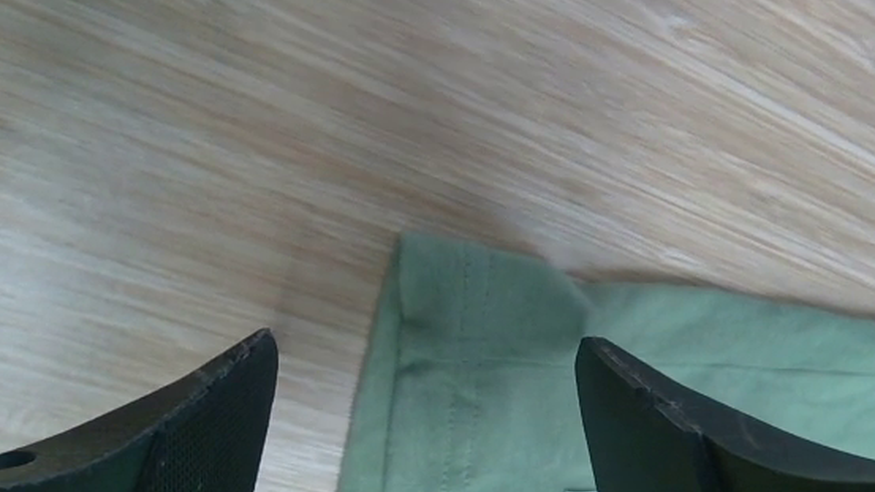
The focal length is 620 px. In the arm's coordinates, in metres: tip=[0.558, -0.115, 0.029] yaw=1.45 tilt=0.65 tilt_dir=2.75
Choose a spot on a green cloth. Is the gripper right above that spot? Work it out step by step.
Green cloth: at (465, 451)
Spot straight below the gripper: (422, 332)
Error right in the image ≈ 0.013 m
Error up in the image ≈ -0.037 m
Image right, in the arm's axes = (cos(yaw), sin(yaw)) = (cos(1.45), sin(1.45)) = (0.121, 0.993)
Image up, in the arm's axes = (-sin(yaw), cos(yaw)) = (-0.993, 0.121)
Move = error right · image right + error up · image up = 0.013 · (0.121, 0.993) + (-0.037) · (-0.993, 0.121) = (0.038, 0.008) m
New position = tip + move = (0.558, -0.115) + (0.038, 0.008) = (0.596, -0.107) m
Distance to move = √(0.038² + 0.008²) = 0.039 m
Lined up (within 0.02 m)? 0.039 ≥ 0.02, so no
